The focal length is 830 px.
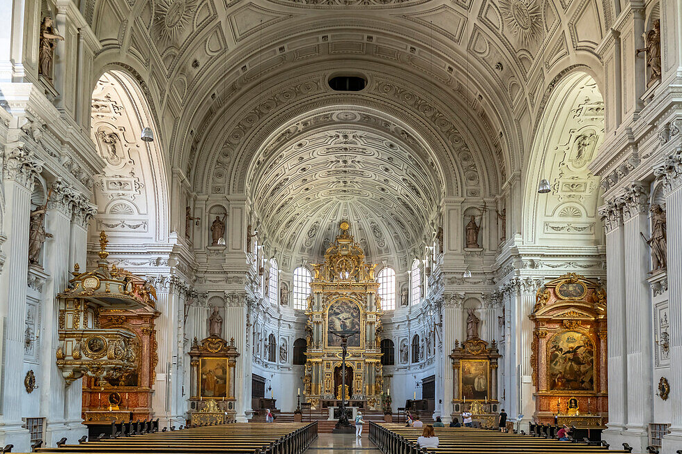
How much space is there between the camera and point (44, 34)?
55.1 feet

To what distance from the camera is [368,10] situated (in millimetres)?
30268

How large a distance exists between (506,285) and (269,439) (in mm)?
16138

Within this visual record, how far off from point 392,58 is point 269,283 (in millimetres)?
21720

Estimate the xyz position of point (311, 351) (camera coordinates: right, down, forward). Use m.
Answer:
(-1.91, 7.97, 52.92)

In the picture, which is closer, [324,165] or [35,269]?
[35,269]

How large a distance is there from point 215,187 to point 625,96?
20410 mm

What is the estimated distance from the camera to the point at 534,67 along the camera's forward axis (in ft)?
89.1

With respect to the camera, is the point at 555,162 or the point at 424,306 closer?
the point at 555,162

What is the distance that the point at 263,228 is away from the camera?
4698 centimetres

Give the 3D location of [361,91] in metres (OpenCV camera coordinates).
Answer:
(0.89, -5.76, 35.24)

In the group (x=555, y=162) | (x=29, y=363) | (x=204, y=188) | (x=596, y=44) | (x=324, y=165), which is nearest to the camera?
(x=29, y=363)

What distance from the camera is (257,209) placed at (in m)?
42.1

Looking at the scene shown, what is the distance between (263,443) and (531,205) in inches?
681

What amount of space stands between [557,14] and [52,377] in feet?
55.0

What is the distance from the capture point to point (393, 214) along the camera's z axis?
174 feet

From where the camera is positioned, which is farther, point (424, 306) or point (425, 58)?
point (424, 306)

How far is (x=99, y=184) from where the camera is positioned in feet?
92.0

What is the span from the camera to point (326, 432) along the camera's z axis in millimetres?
38858

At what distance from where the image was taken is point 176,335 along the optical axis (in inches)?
1195

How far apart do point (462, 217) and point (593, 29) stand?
14.3m

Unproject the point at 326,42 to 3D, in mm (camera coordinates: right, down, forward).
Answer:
(-573, -7239, 32461)

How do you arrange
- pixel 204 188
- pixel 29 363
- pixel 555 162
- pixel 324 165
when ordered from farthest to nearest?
1. pixel 324 165
2. pixel 204 188
3. pixel 555 162
4. pixel 29 363
